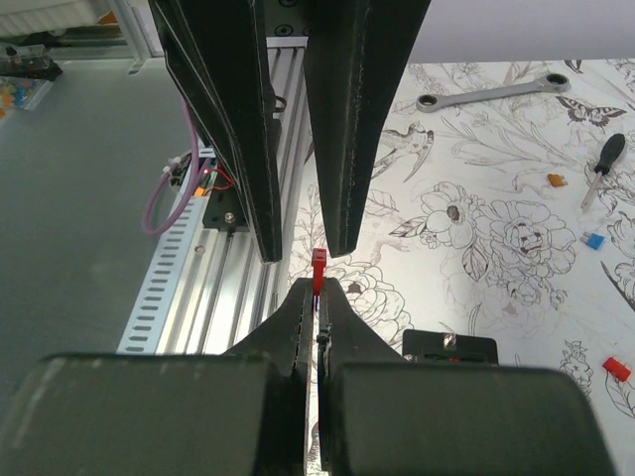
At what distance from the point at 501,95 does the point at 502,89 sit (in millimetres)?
14

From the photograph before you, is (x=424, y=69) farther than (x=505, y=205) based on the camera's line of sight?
Yes

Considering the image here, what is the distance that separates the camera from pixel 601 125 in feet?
1.74

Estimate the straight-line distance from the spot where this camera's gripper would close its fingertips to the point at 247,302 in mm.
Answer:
271

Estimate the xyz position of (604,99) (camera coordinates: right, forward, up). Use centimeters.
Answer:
(41.4, 56.1, 20.5)

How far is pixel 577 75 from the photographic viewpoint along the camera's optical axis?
1.962 feet

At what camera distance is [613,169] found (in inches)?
18.96

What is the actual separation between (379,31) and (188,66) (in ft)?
0.22

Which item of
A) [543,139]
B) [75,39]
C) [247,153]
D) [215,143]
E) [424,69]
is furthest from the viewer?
[75,39]

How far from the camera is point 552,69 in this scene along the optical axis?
24.12 inches

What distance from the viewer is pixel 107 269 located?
1.450 ft

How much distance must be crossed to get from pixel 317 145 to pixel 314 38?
35mm

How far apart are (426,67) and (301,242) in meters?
0.40

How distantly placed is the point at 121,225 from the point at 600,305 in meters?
0.54

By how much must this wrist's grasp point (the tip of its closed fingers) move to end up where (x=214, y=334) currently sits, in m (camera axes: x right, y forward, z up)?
(-0.100, 0.239, -0.076)

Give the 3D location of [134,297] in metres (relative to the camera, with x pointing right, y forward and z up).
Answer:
(-0.201, 0.417, -0.062)

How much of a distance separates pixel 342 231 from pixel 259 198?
0.097 feet

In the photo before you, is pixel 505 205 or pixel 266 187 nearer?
pixel 266 187

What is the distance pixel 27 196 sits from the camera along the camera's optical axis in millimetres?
520

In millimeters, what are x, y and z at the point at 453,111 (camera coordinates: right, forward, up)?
(195, 568, 188)

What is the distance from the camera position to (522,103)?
56.9 cm

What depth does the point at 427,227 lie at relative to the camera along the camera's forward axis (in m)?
0.45

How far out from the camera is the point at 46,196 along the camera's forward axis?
0.52 metres

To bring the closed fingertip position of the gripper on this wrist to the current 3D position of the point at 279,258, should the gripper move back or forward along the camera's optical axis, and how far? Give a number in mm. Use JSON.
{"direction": "back", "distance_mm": 29}

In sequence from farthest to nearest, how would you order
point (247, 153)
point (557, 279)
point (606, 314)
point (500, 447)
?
point (557, 279)
point (606, 314)
point (247, 153)
point (500, 447)

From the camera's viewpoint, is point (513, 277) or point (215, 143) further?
point (513, 277)

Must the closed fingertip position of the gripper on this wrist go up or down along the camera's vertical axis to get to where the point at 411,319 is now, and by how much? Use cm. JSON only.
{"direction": "down", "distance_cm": 6.0}
